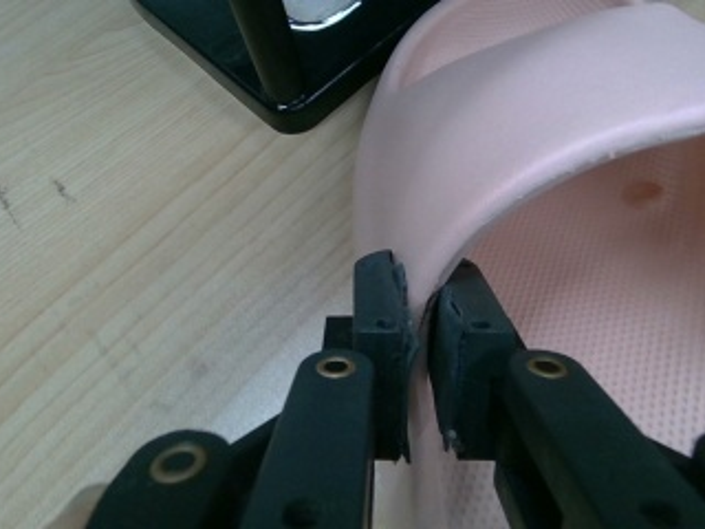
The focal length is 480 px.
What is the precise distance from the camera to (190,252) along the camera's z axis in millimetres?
177

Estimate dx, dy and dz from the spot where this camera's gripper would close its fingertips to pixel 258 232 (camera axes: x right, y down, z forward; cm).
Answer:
(-4.6, -1.9, 6.3)

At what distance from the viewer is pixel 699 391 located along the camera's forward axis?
122 millimetres

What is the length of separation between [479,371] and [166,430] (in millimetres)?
115

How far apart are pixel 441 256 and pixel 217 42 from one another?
0.163 m

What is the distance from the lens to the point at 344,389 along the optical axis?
0.067 m

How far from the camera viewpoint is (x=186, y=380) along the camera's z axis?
15.8 centimetres

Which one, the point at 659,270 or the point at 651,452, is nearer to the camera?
the point at 651,452

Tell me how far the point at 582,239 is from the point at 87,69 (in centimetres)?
22.6

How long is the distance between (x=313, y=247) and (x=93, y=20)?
17.4 centimetres

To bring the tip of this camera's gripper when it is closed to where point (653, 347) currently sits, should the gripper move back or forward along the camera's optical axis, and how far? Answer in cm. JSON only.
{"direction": "forward", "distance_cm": 1.9}

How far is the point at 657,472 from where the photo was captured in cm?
5.1

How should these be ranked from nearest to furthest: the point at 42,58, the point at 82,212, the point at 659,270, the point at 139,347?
the point at 659,270, the point at 139,347, the point at 82,212, the point at 42,58

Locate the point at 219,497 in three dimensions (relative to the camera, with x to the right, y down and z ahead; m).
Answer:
(-0.015, 0.027, 0.056)

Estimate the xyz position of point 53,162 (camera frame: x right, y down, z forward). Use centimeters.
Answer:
(-12.6, -4.3, 20.2)

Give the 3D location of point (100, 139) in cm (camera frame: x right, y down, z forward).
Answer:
(-10.7, -5.3, 20.5)

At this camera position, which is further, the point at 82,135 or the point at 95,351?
the point at 82,135

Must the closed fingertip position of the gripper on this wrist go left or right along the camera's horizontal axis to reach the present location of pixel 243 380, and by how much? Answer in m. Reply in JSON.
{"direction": "left", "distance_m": 0.047}

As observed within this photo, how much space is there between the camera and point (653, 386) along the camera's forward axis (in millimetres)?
126

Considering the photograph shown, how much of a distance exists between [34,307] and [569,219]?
7.60 inches

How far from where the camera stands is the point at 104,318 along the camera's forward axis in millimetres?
170

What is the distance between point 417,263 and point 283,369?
0.081 metres

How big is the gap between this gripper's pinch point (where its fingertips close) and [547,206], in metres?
0.080

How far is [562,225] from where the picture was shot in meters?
0.160

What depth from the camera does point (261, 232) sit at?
176 millimetres

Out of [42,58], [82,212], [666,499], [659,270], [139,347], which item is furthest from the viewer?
[42,58]

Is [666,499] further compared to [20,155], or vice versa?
[20,155]
